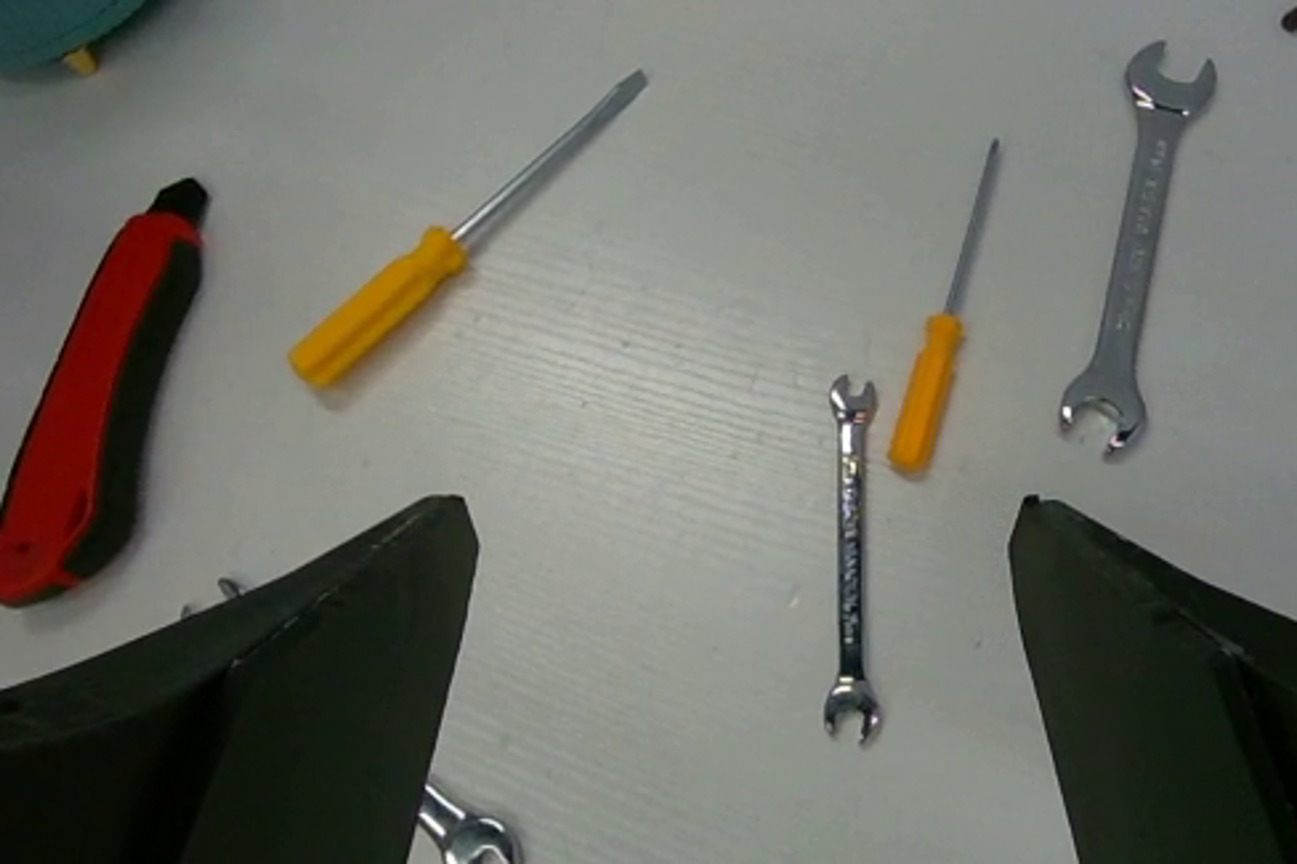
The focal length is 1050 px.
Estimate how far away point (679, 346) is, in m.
0.34
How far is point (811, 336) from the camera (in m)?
0.34
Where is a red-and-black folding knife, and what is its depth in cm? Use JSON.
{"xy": [86, 408], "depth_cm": 34.0}
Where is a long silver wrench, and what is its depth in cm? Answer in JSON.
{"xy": [1136, 248], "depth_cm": 33.0}
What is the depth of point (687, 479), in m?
0.32
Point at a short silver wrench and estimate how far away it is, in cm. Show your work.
Pixel: (854, 551)
Endpoints: (851, 384), (851, 713)
Apparent span = 713 − 384 = 329 px
Real span ≈ 9.8 cm
Distance = focal length × real span ÷ apparent span = 1050 × 9.8 ÷ 329 = 31.3 cm
